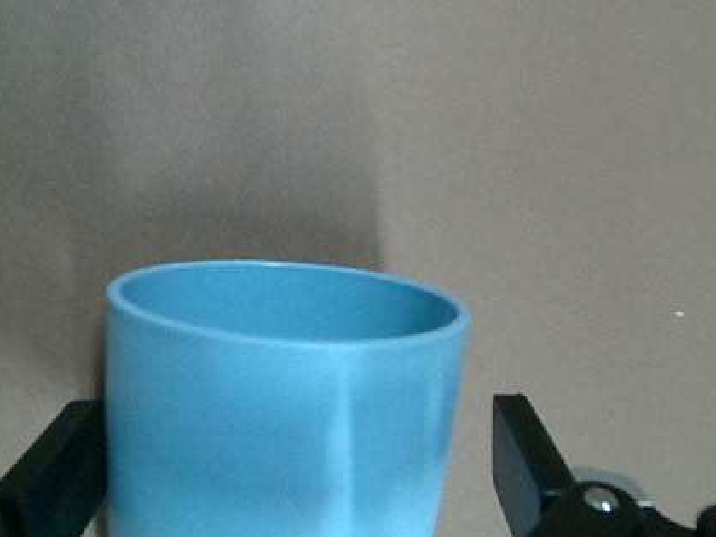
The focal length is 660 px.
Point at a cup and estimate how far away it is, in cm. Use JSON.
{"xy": [283, 391], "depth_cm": 12.0}
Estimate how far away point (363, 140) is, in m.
0.201
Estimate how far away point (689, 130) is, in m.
0.237
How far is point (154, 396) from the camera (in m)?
0.127
